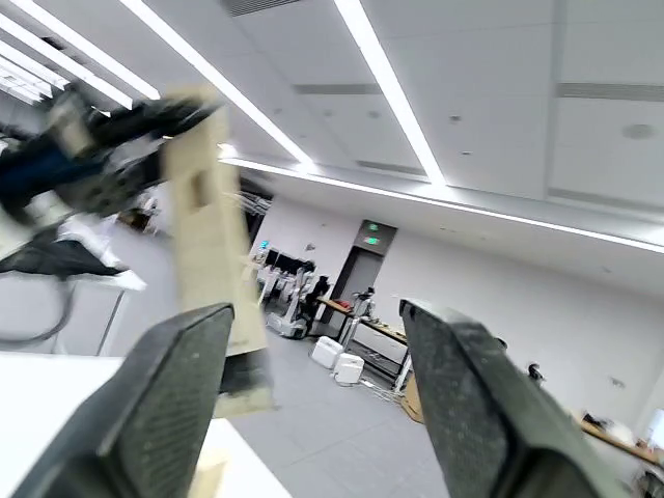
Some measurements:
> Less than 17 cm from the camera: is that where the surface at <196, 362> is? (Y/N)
Y.
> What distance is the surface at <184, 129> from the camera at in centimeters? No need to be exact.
23 cm.
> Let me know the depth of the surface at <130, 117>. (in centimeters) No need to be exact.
22 cm.
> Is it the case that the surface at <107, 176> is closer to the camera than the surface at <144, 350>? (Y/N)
N.
